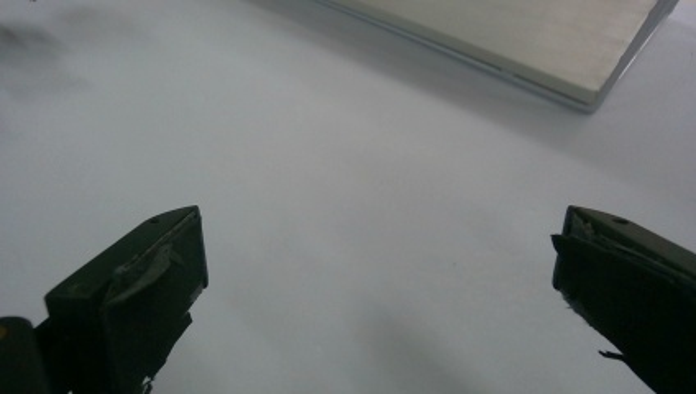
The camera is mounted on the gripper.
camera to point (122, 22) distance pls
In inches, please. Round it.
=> 13in
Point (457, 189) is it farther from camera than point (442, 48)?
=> no
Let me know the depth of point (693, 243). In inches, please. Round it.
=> 7in
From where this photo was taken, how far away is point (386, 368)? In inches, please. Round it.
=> 6in
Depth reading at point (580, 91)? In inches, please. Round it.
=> 9in
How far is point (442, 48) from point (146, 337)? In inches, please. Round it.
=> 11in
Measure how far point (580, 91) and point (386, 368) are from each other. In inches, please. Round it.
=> 8in
